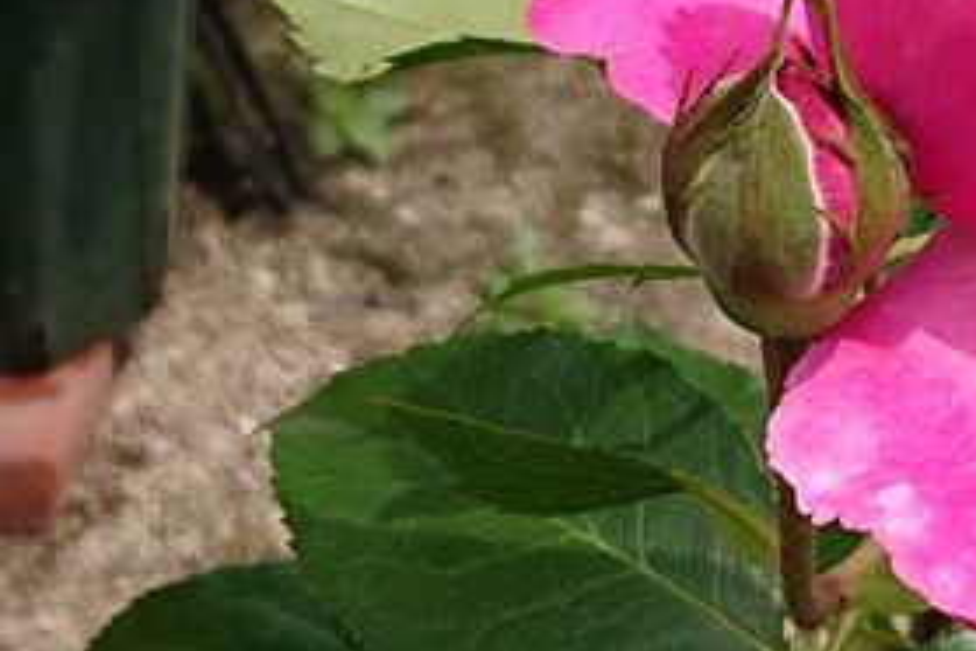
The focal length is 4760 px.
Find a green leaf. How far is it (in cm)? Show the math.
Pixel: (561, 470)
Edge pixels: (390, 421), (774, 530)
Span in the image = √((774 - 390)² + (530 - 421)²) = 399 px
True span ≈ 4.2 cm
Depth = focal length × true span / span in the image = 4760 × 4.2 / 399 = 50.1 cm
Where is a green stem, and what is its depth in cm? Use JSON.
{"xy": [795, 540], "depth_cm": 50.0}
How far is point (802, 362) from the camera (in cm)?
45.5
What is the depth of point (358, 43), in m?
0.52
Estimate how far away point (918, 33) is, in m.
0.45
